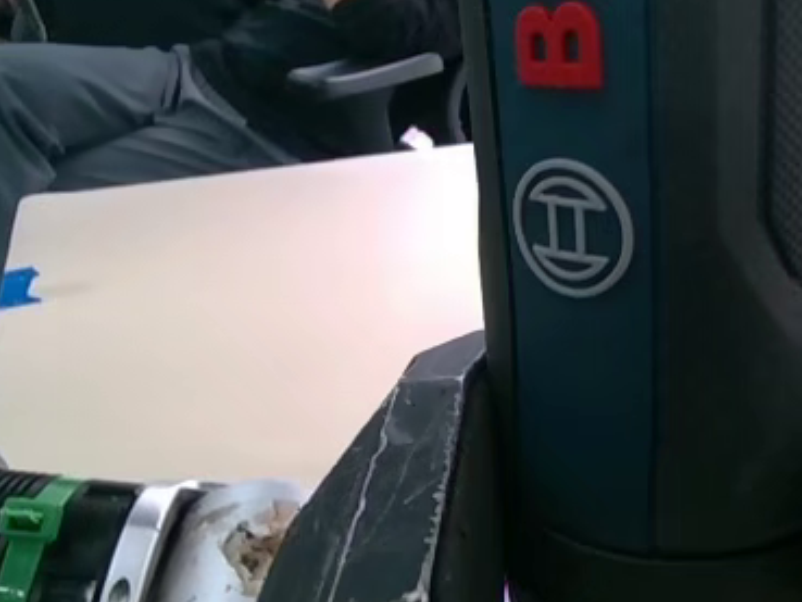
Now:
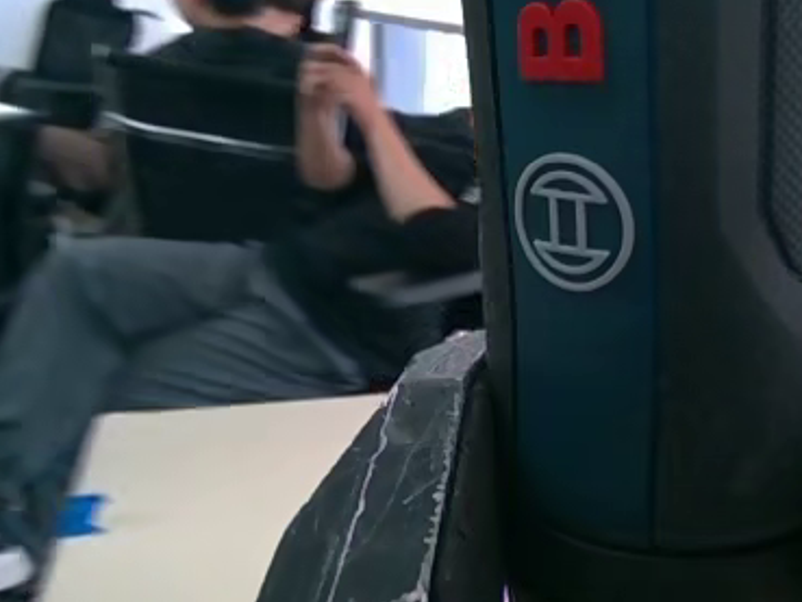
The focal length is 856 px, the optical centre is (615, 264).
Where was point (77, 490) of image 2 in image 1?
[8, 267]
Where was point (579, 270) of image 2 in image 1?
moved
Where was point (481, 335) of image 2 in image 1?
on the gripper
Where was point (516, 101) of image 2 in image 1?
on the gripper
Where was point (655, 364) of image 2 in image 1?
on the gripper
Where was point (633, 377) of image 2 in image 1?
on the gripper
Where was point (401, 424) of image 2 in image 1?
on the gripper
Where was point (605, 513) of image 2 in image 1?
on the gripper
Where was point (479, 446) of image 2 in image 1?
on the gripper
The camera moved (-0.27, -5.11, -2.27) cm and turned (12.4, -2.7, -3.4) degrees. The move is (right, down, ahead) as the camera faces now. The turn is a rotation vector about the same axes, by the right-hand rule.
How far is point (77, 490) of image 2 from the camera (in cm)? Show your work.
Match in image 1: (8, 267)
Lens distortion: too large to triangulate
Depth by eye ~ 51.3 cm
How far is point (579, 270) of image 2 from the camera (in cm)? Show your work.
Match in image 1: it moved, so can't triangulate
Depth by eye ~ 6.8 cm
